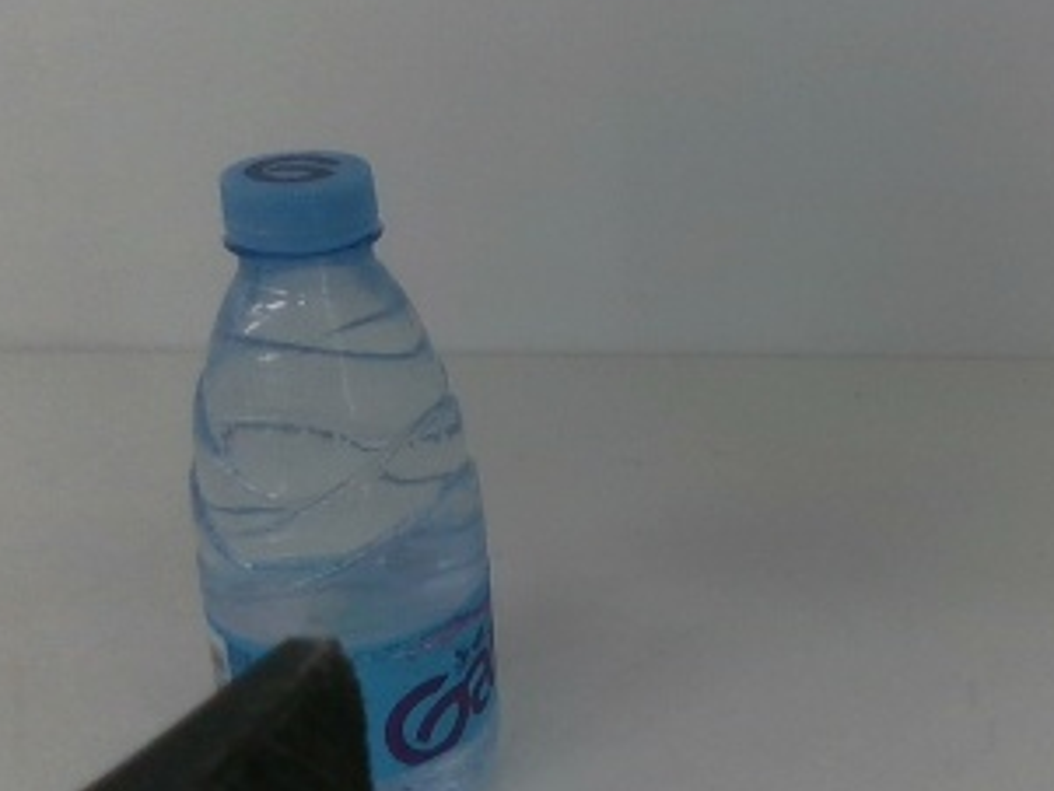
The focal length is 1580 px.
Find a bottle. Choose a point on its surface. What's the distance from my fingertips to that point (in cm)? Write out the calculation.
Where the fingertips would meet: at (844, 772), depth ≈ 11.9 cm
Bottle: at (337, 491), depth ≈ 34.3 cm
Ahead = object depth − fingertip depth = 34.3 − 11.9 = 22.4 cm
Right of the fingertips ≈ -9.6 cm
Down from the fingertips ≈ 0.0 cm
Total distance = √(ahead² + right² + down²) = √(22.4² + (-9.6)² + 0.0²) = 24.4 cm
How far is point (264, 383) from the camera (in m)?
0.339
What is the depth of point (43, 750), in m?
0.413
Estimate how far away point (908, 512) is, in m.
0.533
